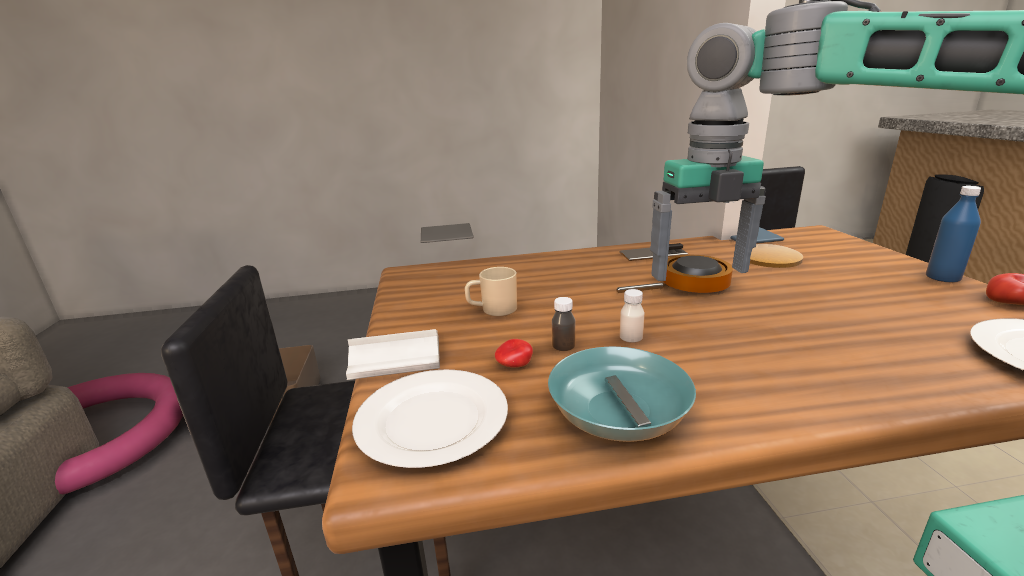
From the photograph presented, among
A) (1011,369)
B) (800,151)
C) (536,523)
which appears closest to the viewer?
(1011,369)

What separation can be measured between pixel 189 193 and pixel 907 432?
135.80 inches

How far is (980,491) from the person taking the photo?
153.7 centimetres

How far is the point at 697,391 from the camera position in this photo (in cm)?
81.5

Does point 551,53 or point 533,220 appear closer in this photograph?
point 551,53

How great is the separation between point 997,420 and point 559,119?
2740mm

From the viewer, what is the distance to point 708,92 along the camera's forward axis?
0.572 metres

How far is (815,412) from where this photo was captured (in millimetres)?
752

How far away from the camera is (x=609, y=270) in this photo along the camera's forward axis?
52.71 inches

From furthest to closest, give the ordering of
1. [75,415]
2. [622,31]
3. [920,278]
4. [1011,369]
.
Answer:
[622,31], [75,415], [920,278], [1011,369]

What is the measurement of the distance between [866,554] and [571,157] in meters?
2.529

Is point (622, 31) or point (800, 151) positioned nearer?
point (622, 31)

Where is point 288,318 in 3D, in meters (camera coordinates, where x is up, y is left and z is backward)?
(-0.184, 1.350, -2.964)

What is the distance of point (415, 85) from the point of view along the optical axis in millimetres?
2919

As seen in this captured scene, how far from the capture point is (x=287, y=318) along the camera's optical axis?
116.72 inches

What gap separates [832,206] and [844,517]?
115.08 inches

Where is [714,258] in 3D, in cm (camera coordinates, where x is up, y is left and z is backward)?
(7.5, -51.8, -125.6)

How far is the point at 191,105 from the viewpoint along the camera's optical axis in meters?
2.775

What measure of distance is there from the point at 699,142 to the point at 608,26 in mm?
1966

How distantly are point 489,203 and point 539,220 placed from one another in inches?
14.40

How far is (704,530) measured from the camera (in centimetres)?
146.1

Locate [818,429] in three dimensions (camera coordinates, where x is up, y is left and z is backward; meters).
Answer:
(-0.207, -0.448, -0.717)

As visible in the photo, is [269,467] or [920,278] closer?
[269,467]
